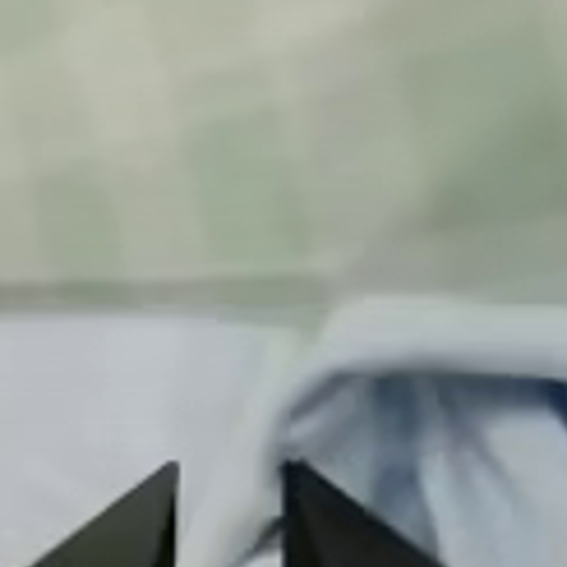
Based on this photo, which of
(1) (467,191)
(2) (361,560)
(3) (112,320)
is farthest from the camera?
(3) (112,320)

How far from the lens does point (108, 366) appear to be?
0.34m

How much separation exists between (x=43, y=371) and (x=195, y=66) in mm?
135

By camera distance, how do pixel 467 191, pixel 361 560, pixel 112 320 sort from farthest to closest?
pixel 112 320
pixel 467 191
pixel 361 560

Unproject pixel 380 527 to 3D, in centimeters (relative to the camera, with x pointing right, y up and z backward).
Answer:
(1.5, -3.7, -16.2)

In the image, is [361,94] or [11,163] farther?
[11,163]

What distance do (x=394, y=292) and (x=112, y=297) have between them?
11.3 centimetres

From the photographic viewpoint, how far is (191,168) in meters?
0.30

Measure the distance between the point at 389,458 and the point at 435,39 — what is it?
0.10 meters

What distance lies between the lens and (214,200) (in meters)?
0.29

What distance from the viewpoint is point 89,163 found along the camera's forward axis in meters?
0.33

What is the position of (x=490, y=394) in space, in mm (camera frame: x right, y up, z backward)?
(48, -26, -247)

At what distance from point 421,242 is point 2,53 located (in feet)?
0.56

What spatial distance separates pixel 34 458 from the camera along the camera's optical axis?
0.38m

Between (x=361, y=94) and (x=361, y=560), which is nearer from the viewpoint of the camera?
(x=361, y=560)

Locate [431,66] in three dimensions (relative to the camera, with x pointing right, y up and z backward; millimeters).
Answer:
(32, 48, -236)

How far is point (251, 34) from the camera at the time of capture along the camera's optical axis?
0.27 m

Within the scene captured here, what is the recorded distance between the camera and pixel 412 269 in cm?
25.5

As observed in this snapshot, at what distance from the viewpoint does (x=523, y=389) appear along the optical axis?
9.50 inches

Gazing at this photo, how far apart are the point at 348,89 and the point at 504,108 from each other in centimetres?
4.2

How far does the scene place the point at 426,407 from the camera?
0.842 ft

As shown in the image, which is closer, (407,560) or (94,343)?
(407,560)

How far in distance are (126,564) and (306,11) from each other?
0.504ft
